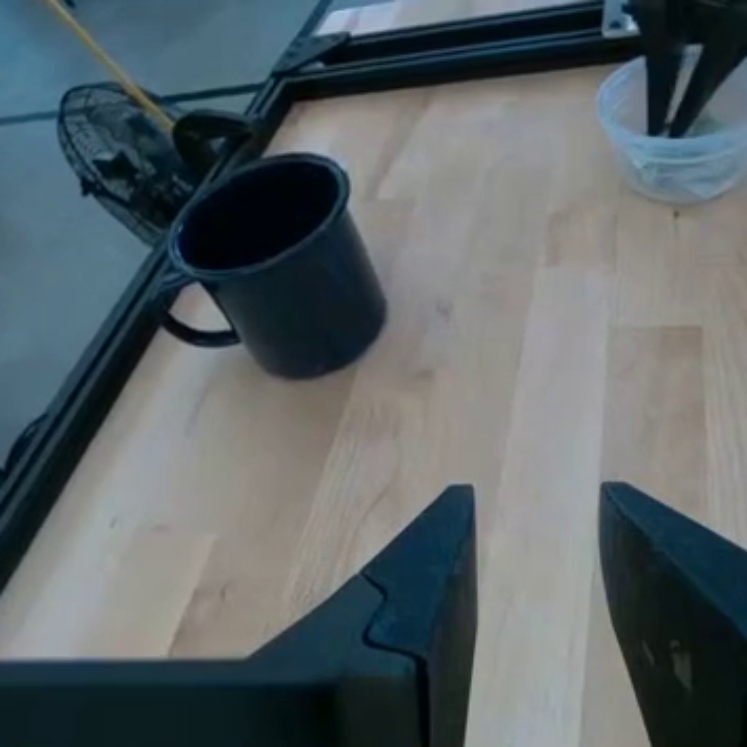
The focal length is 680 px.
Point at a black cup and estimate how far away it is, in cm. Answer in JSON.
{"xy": [264, 238], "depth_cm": 40.3}
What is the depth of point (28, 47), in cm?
374.0
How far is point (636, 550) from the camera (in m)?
0.086
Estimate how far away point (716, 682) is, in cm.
6.6
